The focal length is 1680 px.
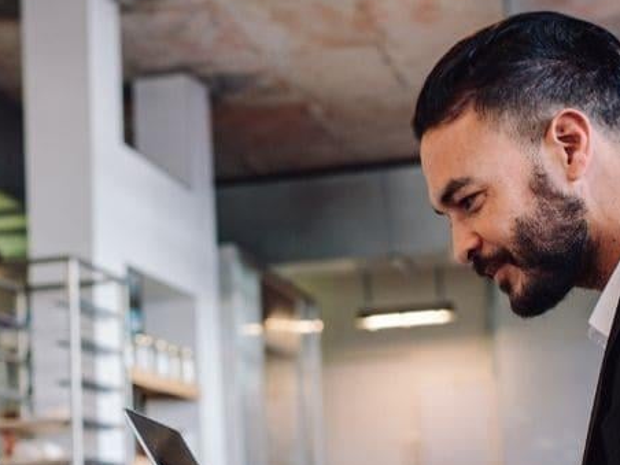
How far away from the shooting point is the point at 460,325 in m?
12.4

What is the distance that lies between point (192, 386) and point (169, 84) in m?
1.53

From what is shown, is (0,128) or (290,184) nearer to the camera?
(0,128)

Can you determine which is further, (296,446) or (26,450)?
(296,446)

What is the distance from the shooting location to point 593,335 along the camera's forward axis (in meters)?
1.96

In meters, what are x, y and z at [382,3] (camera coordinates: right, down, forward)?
(0.31, -1.00, 7.47)

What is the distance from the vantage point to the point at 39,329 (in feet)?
21.5

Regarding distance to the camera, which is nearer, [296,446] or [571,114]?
[571,114]

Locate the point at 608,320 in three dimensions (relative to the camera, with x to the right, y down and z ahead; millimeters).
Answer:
(325, 97, 1883)

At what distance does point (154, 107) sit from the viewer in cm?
836

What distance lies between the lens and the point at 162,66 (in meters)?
8.14

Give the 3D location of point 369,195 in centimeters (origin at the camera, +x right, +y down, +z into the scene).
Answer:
(34, -21, 984)

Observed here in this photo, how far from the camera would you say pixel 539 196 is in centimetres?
185

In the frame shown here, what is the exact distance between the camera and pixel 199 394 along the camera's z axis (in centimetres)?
808

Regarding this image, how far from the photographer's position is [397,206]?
9.79 metres

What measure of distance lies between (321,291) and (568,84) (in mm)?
10924

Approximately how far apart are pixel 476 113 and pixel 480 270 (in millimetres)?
201

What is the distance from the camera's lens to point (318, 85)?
871 centimetres

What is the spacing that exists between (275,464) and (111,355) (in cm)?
274

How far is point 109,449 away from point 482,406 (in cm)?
588

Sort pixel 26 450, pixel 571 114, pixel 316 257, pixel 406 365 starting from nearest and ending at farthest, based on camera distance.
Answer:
pixel 571 114 < pixel 26 450 < pixel 316 257 < pixel 406 365

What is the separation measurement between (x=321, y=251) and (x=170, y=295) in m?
1.85

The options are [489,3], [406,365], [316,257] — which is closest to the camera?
[489,3]
